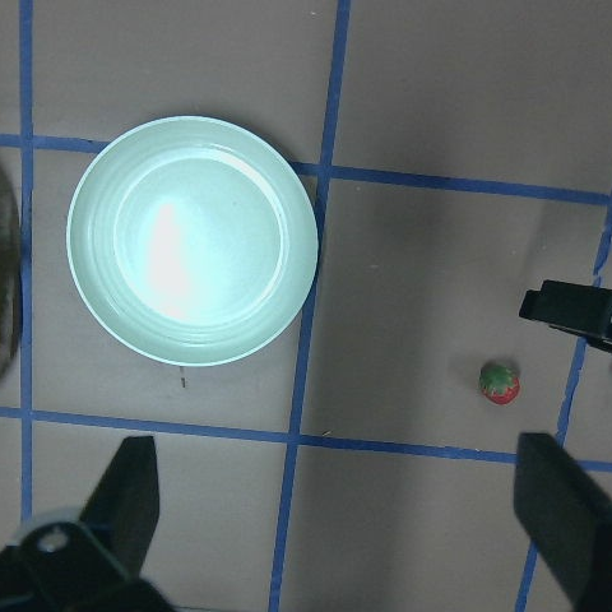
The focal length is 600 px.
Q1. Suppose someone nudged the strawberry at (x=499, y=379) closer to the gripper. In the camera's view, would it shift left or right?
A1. Left

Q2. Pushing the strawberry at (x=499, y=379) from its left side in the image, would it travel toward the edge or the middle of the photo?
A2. The edge

